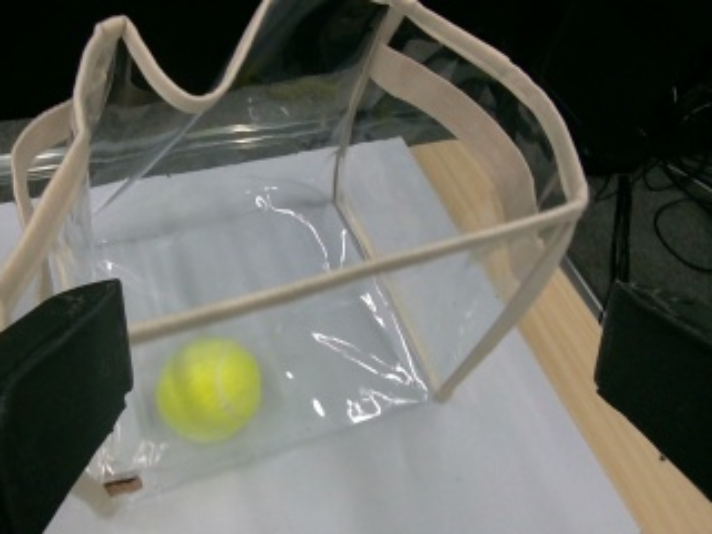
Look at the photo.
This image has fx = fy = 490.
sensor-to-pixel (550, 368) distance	43.2 cm
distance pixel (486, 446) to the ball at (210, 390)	20.4 cm
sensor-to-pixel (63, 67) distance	111.6 cm
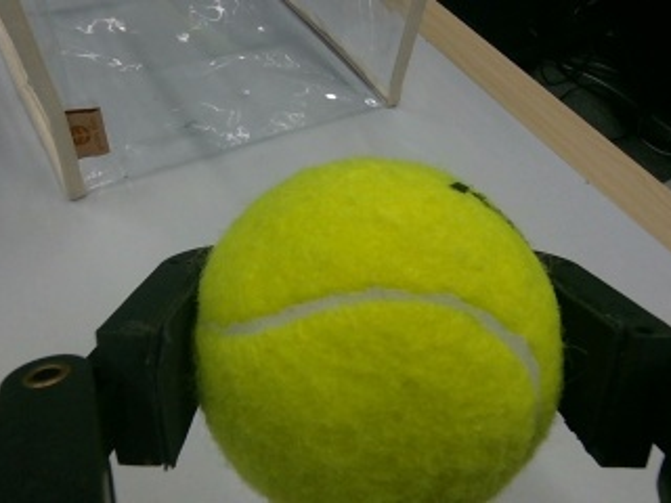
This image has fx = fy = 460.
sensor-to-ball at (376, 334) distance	6.0 cm
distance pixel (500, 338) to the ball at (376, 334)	1.7 cm
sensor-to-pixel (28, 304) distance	22.9 cm
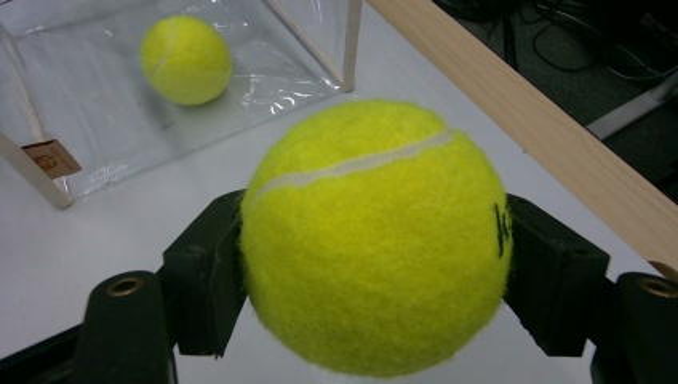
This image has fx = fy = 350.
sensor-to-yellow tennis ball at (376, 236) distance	6.4 cm
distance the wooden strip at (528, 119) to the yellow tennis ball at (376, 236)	34.2 cm
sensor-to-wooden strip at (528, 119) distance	34.3 cm
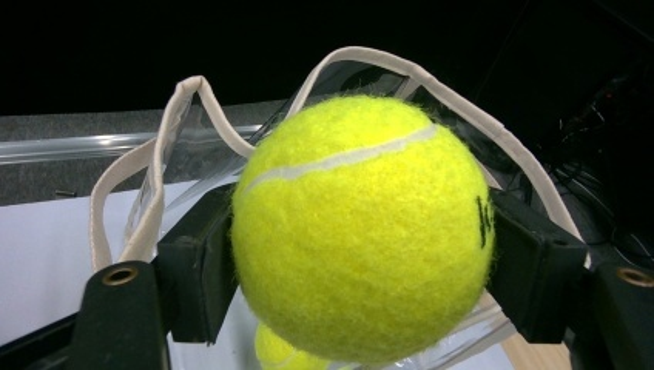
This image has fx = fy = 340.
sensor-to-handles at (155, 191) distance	13.9 cm
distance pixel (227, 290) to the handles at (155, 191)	7.8 cm
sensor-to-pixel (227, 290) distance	8.1 cm
